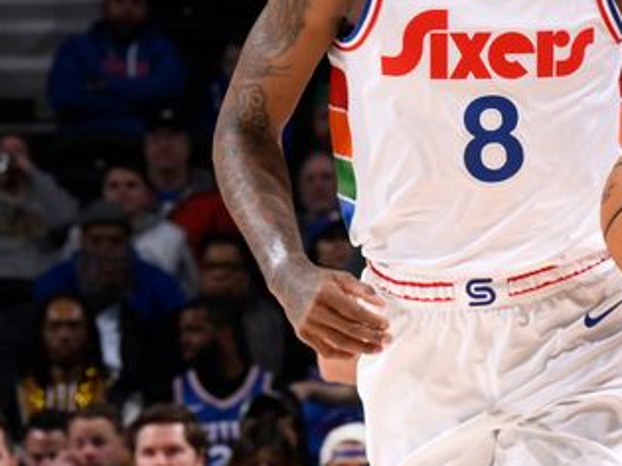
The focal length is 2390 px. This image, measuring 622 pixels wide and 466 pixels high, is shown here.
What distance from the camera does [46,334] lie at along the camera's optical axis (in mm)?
10199

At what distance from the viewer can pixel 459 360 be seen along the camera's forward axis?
4761 millimetres

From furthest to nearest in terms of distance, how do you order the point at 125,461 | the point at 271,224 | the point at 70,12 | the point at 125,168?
the point at 70,12 > the point at 125,168 > the point at 125,461 > the point at 271,224

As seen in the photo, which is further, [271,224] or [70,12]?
[70,12]

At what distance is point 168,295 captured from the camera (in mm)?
10776

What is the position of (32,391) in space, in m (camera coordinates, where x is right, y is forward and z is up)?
(-1.19, 10.20, -0.68)

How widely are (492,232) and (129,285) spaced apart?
238 inches

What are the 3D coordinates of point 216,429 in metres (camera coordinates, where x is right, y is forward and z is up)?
(-0.40, 10.05, -0.83)

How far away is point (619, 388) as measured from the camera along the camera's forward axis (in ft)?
15.5

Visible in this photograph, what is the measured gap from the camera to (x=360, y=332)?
4.39 meters

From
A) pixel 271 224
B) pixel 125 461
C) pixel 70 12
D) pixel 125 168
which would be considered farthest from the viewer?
pixel 70 12

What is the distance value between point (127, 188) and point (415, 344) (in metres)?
6.75

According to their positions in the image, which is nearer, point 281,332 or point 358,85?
point 358,85

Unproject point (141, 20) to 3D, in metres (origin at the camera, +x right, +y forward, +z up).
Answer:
(-0.89, 12.48, 1.11)

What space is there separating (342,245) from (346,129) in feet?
17.2

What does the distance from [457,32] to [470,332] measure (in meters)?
0.60

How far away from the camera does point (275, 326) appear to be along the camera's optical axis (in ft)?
34.8

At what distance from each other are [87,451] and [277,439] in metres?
0.78

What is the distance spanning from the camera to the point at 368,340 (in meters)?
4.39

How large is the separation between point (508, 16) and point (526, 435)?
83cm

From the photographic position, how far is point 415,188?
479 centimetres

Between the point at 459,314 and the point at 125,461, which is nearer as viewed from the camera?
the point at 459,314

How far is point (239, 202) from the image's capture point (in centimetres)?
476
